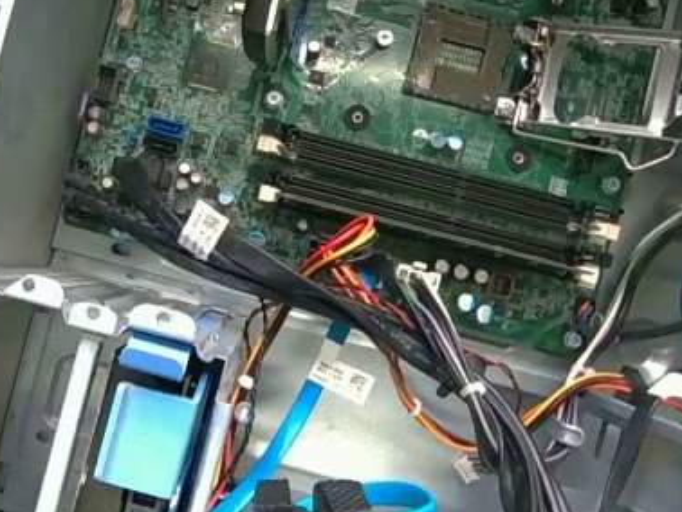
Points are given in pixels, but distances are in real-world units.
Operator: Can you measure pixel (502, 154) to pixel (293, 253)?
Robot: 10.5 cm.
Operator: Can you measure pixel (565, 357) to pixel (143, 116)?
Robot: 22.1 cm.
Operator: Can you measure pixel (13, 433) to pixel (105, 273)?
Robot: 8.8 cm.
